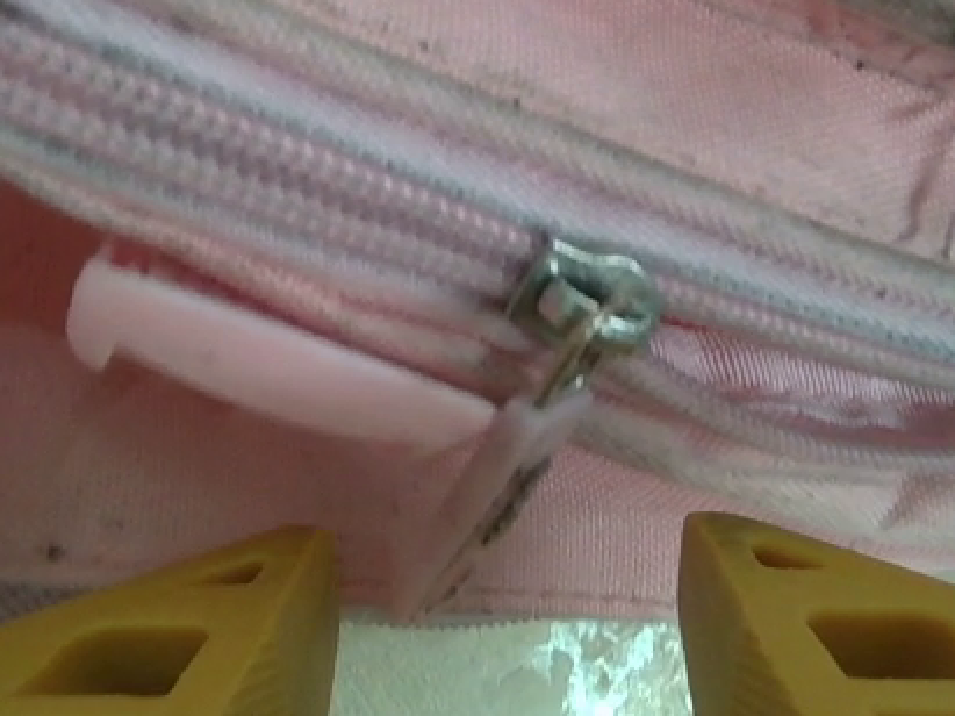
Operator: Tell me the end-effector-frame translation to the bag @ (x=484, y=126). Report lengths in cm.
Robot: Left 0.1 cm, up 4.7 cm and forward 0.1 cm.
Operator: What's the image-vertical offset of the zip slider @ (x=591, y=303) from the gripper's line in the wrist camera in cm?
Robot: Up 3.3 cm.
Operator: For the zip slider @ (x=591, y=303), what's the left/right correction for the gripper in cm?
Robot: Right 0.7 cm.
